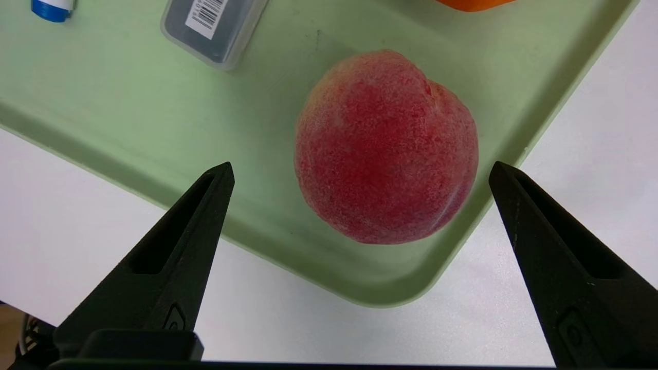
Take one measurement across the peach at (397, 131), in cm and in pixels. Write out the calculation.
Physical span ≈ 5.9 cm
Edges: (329, 224), (435, 82)
Apparent span = √((435 − 329)² + (224 − 82)²) = 177 px
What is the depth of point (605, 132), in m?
0.155
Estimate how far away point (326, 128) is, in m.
0.105
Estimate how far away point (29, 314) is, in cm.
22.7
